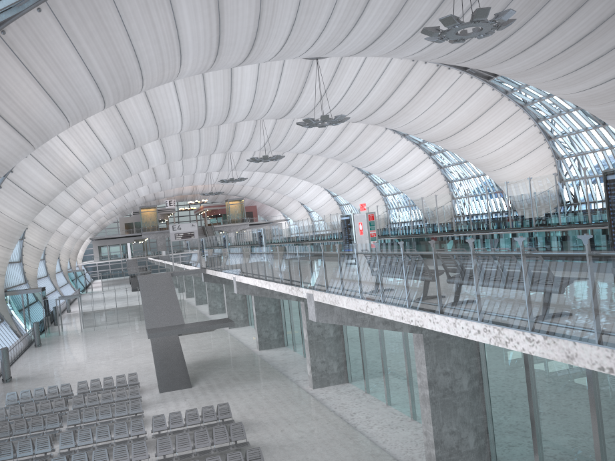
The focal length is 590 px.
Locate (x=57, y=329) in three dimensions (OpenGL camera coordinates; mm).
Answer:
(-20704, -8195, -48646)

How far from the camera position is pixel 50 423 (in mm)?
21035

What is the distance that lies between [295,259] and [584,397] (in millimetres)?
7144

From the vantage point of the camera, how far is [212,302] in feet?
174

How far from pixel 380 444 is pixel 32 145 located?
71.2 ft

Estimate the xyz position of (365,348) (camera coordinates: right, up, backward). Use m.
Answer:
(2.23, -4.54, -22.81)

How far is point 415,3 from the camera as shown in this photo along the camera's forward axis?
30650 millimetres

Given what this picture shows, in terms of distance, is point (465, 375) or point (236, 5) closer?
point (465, 375)

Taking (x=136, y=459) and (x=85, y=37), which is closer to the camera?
(x=136, y=459)

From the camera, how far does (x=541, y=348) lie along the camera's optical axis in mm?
6488

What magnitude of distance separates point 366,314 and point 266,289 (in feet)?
32.8

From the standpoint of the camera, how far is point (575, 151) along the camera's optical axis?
171 ft

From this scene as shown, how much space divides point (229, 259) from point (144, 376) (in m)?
9.42

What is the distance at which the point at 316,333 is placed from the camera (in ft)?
80.5

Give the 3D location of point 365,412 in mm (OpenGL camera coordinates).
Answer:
(2018, -6343, -20674)

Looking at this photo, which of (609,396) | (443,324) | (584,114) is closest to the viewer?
(443,324)

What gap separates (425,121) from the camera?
53752 mm

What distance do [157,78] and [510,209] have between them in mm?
20588

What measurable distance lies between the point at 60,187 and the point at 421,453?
37.6 m

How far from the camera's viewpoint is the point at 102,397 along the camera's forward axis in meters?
23.4

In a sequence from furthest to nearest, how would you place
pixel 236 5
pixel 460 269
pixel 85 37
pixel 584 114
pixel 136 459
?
1. pixel 584 114
2. pixel 236 5
3. pixel 85 37
4. pixel 136 459
5. pixel 460 269

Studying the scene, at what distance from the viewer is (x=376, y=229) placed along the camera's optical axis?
19.3 m
